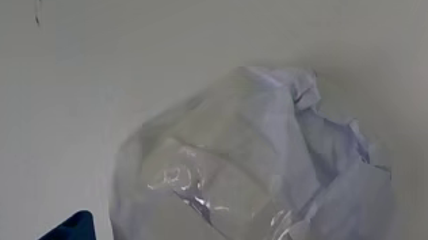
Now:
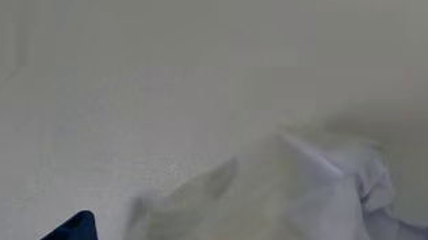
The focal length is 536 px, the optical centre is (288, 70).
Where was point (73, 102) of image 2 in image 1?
[80, 57]
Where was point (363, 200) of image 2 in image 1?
[296, 101]
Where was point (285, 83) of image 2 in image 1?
[252, 38]
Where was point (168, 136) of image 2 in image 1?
[158, 82]
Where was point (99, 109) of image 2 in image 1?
[101, 62]
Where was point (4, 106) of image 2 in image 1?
[24, 61]
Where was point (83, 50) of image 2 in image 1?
[87, 15]
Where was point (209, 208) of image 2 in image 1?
[185, 114]
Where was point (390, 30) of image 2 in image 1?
out of view
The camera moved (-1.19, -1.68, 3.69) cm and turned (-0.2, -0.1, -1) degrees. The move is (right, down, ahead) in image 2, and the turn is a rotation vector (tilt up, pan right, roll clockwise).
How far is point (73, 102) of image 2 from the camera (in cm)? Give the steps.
Same point in image 1: (80, 57)
Lens distortion: small
Corrected for the turn = (80, 57) rotated by (0.2, 0.1, 1) degrees = (81, 52)
Shift in y = 52 - 102 = -50 px
Pixels from centre = 52 - 70 = -18 px
Depth = (focal length × move down - pixels from centre × move ahead) / shift = (536 × (-1.68) - (-18) × 3.69) / (-50) = (-900.48 - (-66.42)) / (-50) = -834.06 / (-50) = 16.7 cm
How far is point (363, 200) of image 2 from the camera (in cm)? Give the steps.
Same point in image 1: (296, 101)
Lens distortion: small
Corrected for the turn = (296, 101) rotated by (0.2, 0.1, 1) degrees = (296, 99)
Shift in y = 99 - 200 = -101 px
Pixels from centre = 99 - 70 = 29 px
Depth = (focal length × move down - pixels from centre × move ahead) / shift = (536 × (-1.68) - 29 × 3.69) / (-101) = (-900.48 - 107.01) / (-101) = -1007.49 / (-101) = 10.0 cm
